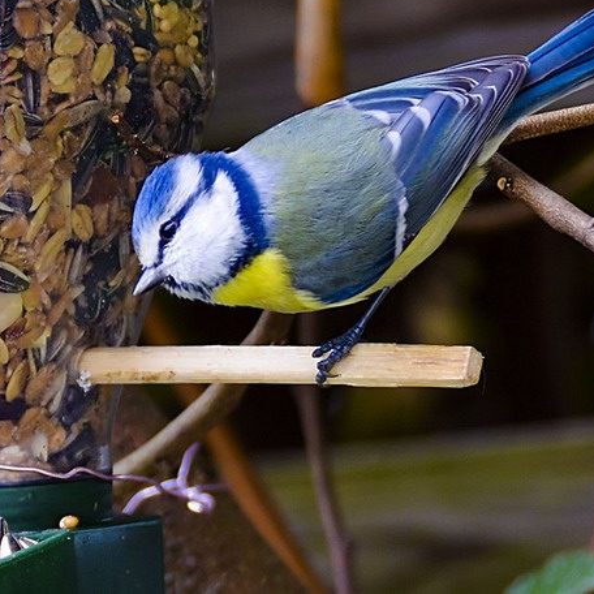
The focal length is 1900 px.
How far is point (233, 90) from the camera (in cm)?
53.4
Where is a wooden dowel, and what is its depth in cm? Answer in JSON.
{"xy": [283, 364], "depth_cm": 34.1}
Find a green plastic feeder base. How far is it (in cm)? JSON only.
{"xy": [24, 515], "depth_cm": 36.5}
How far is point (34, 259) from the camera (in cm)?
36.1
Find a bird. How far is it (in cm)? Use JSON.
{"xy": [354, 180], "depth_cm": 37.7}
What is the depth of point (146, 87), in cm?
37.1
